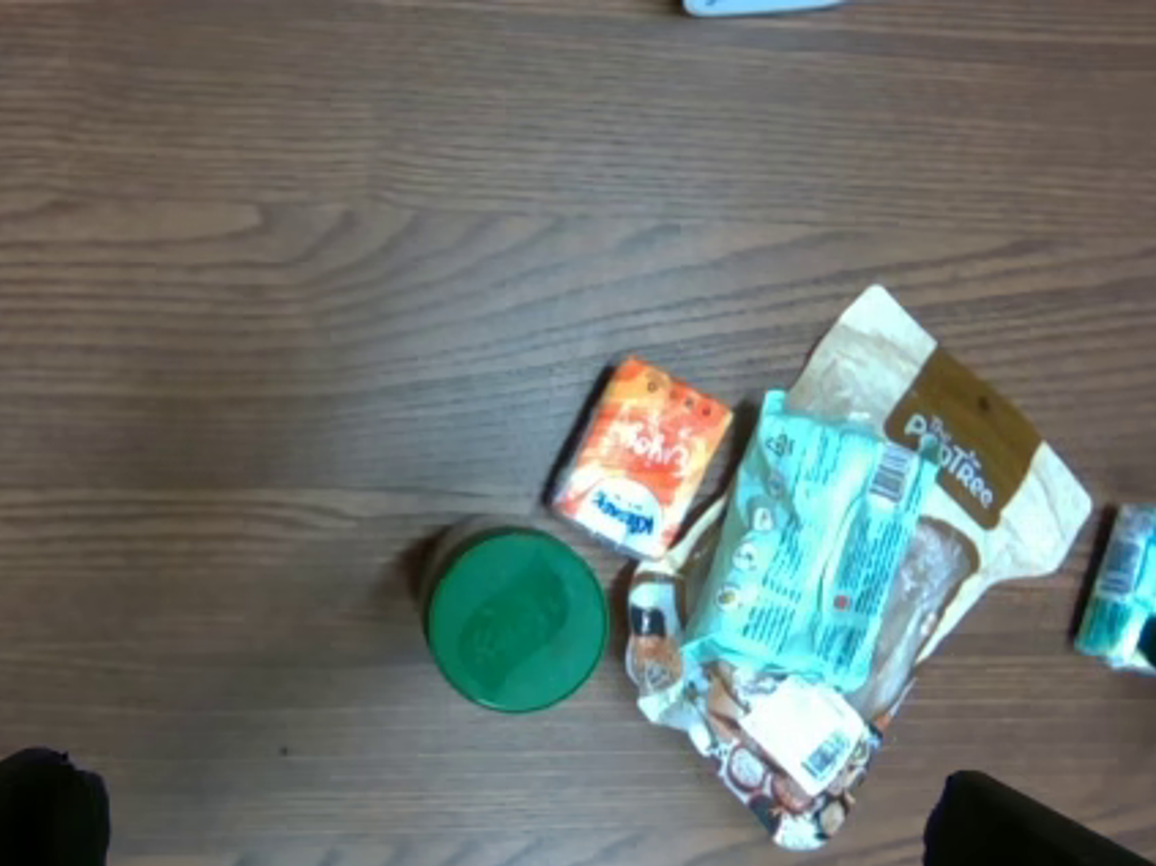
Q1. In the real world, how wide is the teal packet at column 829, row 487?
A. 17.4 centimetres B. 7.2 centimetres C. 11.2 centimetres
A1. B

